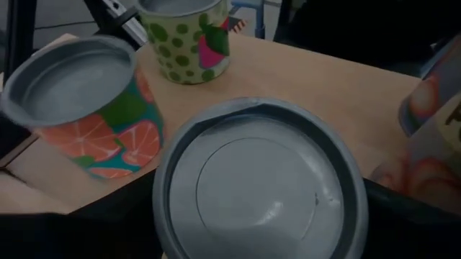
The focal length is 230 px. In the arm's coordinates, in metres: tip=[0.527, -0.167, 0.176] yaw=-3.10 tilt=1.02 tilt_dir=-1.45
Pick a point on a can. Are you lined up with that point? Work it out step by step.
Can: at (259, 188)
Spot straight below the gripper: (253, 172)
Gap right in the picture ≈ 0.002 m
Gap up in the picture ≈ -0.020 m
Picture right, in the arm's axes = (cos(yaw), sin(yaw)) = (cos(-3.10), sin(-3.10)) = (-0.999, -0.042)
Picture up, in the arm's axes = (-sin(yaw), cos(yaw)) = (0.042, -0.999)
Move = gap right · picture right + gap up · picture up = 0.002 · (-0.999, -0.042) + (-0.020) · (0.042, -0.999) = (-0.003, 0.020) m
Target = tip + move = (0.527, -0.167) + (-0.003, 0.020) = (0.524, -0.147) m
Length of the move = √((-0.003)² + 0.020²) = 0.02022 m
Lined up (within 0.02 m)? 0.02022 ≥ 0.02, so no
